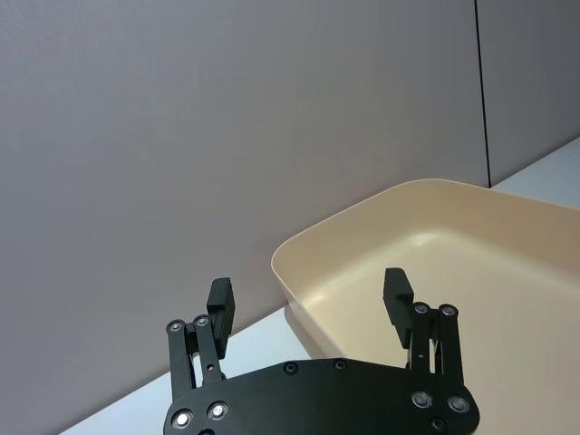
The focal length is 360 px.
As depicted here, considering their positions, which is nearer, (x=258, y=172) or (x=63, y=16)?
(x=63, y=16)

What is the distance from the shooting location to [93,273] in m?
0.327

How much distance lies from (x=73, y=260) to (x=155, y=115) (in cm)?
14.8

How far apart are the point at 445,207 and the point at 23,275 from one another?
0.439 m

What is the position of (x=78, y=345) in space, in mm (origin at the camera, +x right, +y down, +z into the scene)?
(-203, 128, 337)

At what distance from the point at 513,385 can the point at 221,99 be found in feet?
1.116

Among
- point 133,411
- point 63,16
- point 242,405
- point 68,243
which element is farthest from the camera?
point 133,411

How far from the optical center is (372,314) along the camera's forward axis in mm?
366

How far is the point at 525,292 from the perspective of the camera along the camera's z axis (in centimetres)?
33.8

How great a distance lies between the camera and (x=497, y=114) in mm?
511

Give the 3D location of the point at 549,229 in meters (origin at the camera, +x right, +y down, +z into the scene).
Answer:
(0.240, 0.016, 0.329)

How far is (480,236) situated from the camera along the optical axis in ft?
1.320

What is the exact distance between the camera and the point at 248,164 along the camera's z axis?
1.200ft

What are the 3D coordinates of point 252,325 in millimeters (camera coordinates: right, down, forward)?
(-46, 133, 419)

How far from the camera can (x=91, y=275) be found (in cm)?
32.6

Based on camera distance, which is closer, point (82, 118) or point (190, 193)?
point (82, 118)

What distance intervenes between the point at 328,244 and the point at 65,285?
0.266 meters

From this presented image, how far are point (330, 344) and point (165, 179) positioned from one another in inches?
8.14

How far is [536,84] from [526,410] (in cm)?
47.8

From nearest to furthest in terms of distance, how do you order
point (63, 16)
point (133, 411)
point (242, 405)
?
point (242, 405)
point (63, 16)
point (133, 411)

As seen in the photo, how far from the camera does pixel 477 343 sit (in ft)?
1.006

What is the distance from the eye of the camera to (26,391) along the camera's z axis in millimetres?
326

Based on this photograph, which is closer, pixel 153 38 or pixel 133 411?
pixel 153 38
